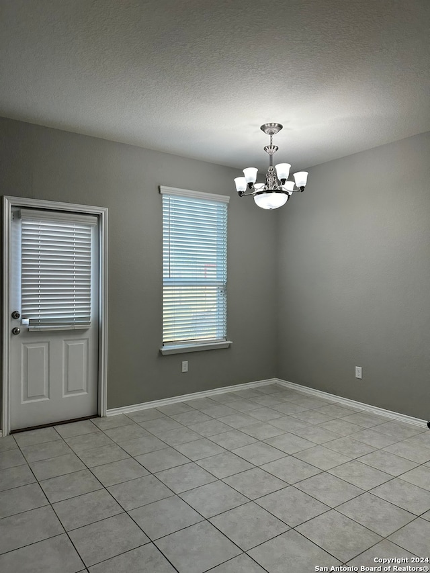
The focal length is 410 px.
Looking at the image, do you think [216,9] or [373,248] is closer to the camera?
[216,9]

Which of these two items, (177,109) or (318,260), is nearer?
(177,109)

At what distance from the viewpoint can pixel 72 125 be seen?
3.67 meters

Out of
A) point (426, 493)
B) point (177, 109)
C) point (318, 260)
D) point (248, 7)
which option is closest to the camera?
point (248, 7)

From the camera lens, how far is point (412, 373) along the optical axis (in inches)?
154

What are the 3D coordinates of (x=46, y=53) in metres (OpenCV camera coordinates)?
(-1.03, -1.43, 2.53)

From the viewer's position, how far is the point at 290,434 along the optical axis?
141 inches

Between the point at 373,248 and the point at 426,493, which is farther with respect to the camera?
the point at 373,248

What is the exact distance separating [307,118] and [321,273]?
1895 mm

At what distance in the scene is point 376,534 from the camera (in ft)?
7.07

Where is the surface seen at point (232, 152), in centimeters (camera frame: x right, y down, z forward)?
(18, -142, 440)

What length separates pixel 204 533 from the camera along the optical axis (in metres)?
2.16

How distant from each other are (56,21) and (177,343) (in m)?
3.14

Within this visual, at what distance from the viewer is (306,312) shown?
5008mm

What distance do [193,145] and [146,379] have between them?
2.46 m

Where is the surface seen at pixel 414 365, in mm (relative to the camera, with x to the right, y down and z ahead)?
(1877, 747, 3893)

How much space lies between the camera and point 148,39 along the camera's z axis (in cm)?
237

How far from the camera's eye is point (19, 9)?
211 centimetres

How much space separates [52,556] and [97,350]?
223cm

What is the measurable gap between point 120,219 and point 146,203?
0.34 meters

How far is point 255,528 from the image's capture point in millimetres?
2205

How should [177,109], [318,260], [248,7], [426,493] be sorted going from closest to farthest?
1. [248,7]
2. [426,493]
3. [177,109]
4. [318,260]

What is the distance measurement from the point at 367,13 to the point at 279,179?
4.79 ft
